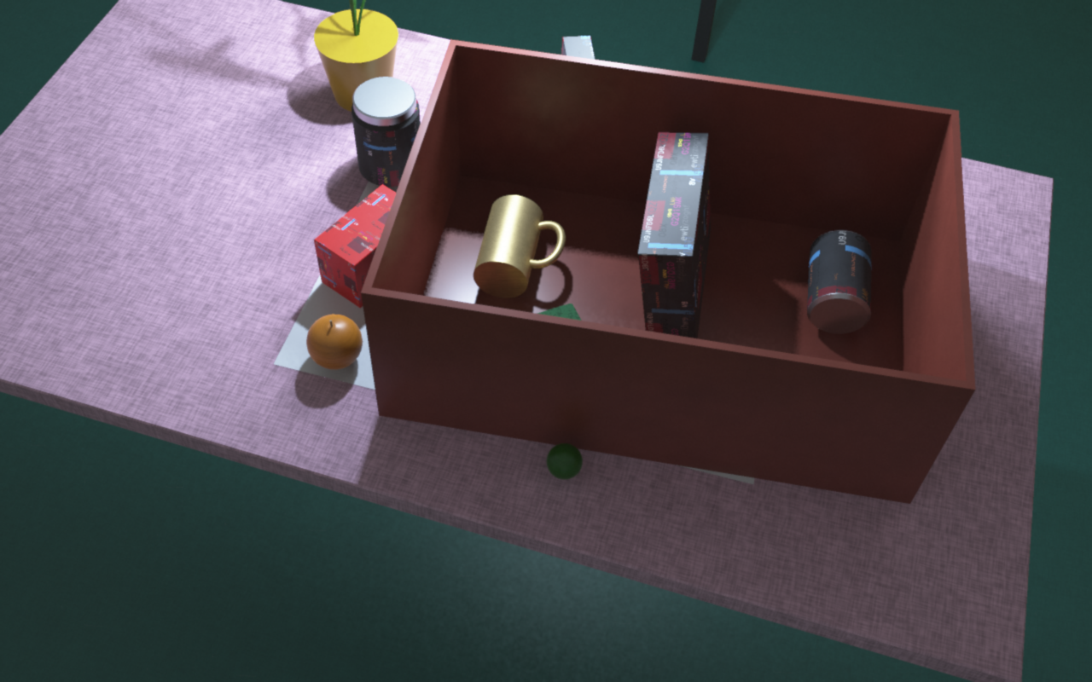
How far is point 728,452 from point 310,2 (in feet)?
7.724

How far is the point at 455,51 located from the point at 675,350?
1.630 feet

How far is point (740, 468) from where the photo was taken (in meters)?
1.287

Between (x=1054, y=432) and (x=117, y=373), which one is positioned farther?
(x=1054, y=432)

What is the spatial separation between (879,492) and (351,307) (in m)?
0.653

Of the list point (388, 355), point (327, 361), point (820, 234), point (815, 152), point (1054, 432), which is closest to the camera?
point (388, 355)

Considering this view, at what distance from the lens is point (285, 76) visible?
1.677 metres

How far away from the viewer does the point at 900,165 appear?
1418 millimetres

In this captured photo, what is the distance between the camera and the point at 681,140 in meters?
1.378

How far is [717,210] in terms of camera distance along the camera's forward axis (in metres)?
1.531

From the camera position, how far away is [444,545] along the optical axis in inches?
87.43

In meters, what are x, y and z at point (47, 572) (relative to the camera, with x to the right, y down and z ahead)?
(-0.921, 0.428, 2.160)

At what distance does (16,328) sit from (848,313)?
3.238 feet

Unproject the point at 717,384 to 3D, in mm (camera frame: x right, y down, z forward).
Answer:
(172, 44, 1174)

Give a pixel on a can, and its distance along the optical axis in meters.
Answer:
[839, 282], 1.374 meters

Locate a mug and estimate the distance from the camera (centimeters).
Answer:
(513, 246), 140.2 centimeters

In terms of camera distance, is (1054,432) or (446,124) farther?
(1054,432)

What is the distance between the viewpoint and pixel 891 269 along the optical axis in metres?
1.487

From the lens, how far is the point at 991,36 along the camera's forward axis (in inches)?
126.42
